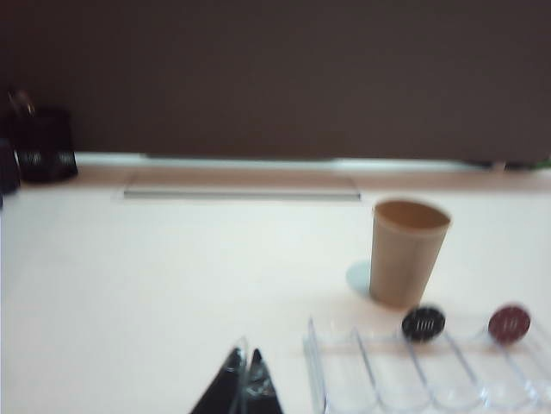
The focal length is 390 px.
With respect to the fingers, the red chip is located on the right.
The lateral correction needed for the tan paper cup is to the right.
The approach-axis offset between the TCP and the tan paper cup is 225 mm.
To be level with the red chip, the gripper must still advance 193 mm.
